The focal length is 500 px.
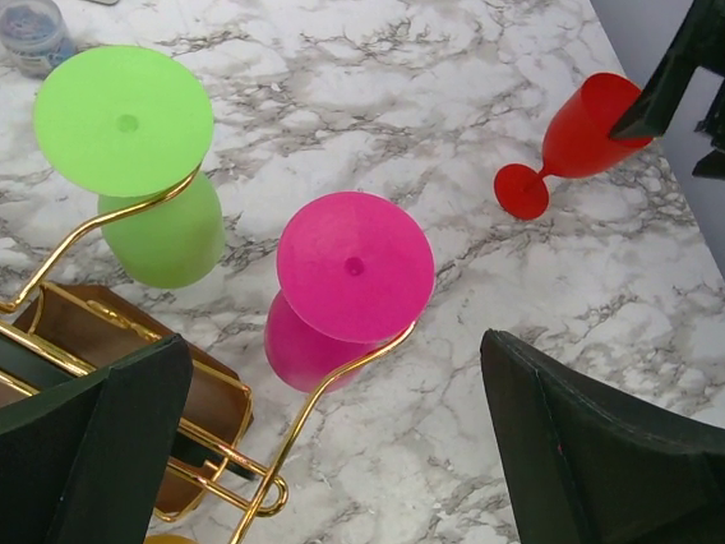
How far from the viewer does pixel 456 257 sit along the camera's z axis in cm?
56.3

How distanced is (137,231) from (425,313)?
32.2 cm

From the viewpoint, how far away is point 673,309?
0.63m

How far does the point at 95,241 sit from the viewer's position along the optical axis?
46.3 cm

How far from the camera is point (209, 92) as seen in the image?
538 millimetres

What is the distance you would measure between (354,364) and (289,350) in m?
0.10

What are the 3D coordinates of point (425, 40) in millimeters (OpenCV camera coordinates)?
(81, -296, 640)

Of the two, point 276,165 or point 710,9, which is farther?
point 276,165

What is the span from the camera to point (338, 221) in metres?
0.24

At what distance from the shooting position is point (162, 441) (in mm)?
126

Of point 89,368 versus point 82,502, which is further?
point 89,368

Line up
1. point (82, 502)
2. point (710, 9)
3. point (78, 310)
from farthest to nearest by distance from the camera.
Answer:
point (78, 310) > point (710, 9) > point (82, 502)

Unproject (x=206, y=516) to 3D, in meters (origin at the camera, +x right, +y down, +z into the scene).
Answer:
(-0.135, 0.211, 0.425)

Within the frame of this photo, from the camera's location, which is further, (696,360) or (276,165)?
(696,360)

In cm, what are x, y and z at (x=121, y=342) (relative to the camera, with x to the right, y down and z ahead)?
(-20.9, 6.1, 42.9)

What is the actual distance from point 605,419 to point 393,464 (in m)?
0.43

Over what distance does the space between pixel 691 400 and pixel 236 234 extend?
565mm

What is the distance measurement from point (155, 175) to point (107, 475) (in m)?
0.15

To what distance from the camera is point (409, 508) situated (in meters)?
0.47

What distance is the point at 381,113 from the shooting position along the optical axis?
0.59 metres

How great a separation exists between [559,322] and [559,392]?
519 mm

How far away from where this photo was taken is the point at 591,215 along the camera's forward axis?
2.081 ft

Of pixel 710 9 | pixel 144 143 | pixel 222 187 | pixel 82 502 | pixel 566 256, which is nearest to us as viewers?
pixel 82 502
